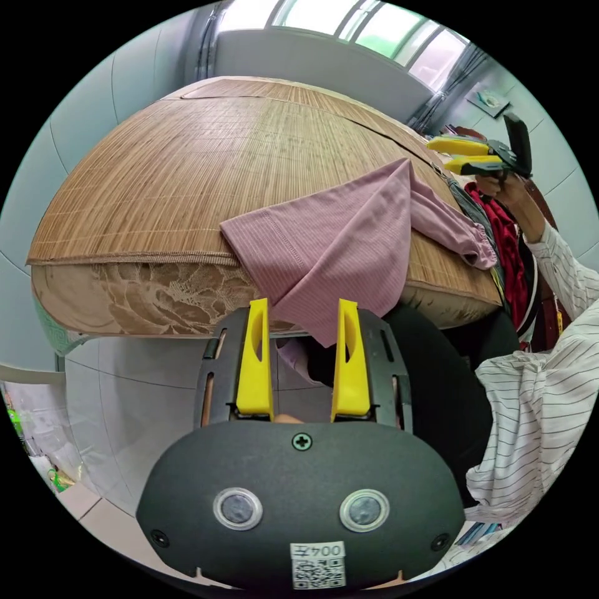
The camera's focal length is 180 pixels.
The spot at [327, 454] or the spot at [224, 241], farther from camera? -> the spot at [224, 241]
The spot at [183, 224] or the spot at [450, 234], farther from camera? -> the spot at [450, 234]
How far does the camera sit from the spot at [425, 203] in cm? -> around 39.8 cm
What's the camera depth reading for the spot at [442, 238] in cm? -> around 40.3 cm
